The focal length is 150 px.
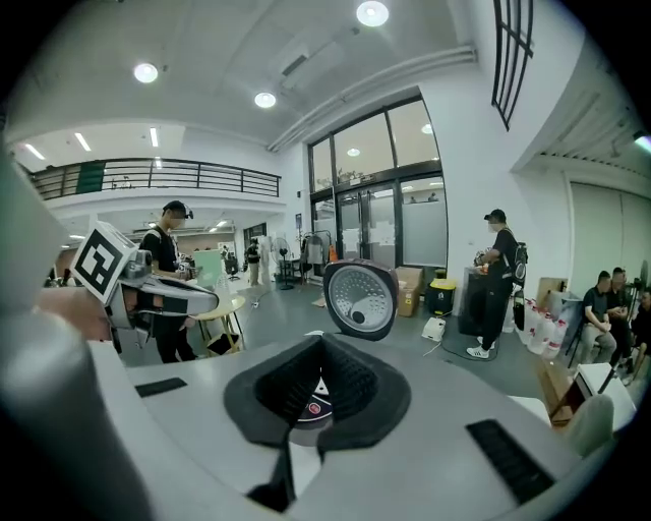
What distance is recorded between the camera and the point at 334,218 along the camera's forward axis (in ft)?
13.124

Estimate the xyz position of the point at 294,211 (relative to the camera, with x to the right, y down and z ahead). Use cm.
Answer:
(-86.5, -140.4, 455.6)

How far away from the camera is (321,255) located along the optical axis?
411.4cm

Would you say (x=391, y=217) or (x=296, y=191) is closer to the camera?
(x=391, y=217)

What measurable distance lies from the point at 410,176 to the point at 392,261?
1.792 metres

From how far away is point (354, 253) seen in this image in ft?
12.242

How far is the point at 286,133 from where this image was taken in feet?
12.330

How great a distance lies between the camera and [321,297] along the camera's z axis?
3.338 metres

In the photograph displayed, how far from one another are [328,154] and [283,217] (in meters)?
2.421

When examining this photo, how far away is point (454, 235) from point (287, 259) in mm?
4015

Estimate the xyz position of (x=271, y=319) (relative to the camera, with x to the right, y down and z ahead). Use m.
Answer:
(-0.885, 1.066, 2.459)

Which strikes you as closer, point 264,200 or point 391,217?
point 391,217

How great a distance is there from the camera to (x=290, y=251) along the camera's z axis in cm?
450.5

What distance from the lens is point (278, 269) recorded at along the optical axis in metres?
4.755

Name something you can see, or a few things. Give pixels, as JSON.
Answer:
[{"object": "round red button", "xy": [316, 410]}]

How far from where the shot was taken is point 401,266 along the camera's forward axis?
9.859ft

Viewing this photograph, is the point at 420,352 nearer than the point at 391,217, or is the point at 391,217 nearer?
the point at 420,352

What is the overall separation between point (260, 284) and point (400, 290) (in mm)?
3983
